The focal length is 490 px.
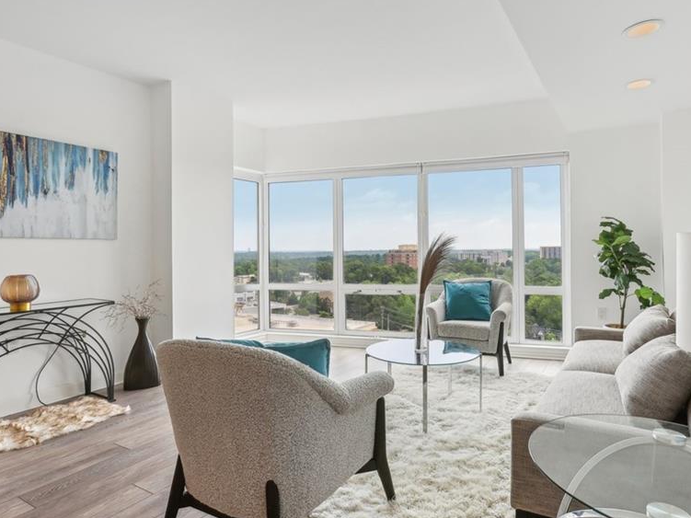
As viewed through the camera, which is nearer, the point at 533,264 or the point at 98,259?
the point at 98,259

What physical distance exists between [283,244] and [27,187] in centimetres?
319

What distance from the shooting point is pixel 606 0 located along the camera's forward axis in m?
2.20

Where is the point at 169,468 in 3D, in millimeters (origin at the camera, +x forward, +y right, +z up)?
(2602, -925, -1109)

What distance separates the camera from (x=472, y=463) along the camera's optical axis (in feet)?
8.13

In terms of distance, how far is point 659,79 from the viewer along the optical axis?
10.8ft

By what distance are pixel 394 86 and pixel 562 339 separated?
3120 millimetres

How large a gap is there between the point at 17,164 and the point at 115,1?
55.7 inches

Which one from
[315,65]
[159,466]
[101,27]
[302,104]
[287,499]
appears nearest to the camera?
[287,499]

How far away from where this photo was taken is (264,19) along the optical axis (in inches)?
123

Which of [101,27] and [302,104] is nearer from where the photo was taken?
[101,27]

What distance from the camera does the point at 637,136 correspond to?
455 cm

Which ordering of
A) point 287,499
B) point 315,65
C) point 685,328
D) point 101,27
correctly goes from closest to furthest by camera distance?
point 685,328
point 287,499
point 101,27
point 315,65

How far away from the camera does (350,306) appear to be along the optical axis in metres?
6.09

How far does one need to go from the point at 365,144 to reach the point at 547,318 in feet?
9.33

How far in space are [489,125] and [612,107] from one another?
1.36 m

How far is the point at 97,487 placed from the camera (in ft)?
7.89

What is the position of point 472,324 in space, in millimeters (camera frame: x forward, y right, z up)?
(4404, 1168, -598)

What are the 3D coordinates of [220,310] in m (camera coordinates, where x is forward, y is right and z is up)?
(4.74, -1.20, -0.50)

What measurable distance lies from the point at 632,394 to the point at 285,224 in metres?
5.01

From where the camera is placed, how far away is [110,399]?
367 centimetres

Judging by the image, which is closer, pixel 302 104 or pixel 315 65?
pixel 315 65

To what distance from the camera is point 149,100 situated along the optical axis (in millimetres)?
4398
